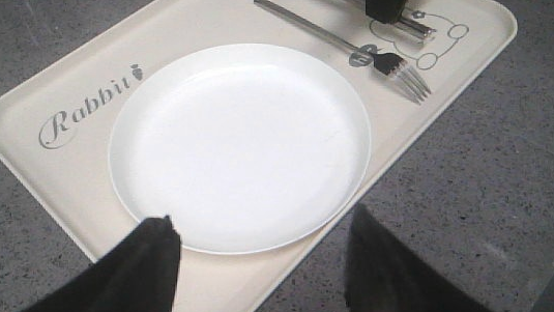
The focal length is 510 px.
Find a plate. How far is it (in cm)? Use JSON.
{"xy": [242, 142], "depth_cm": 37.3}
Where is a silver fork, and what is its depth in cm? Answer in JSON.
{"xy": [389, 62], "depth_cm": 39.8}
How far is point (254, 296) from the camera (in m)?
0.304
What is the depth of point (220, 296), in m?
0.306
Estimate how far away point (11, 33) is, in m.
0.470
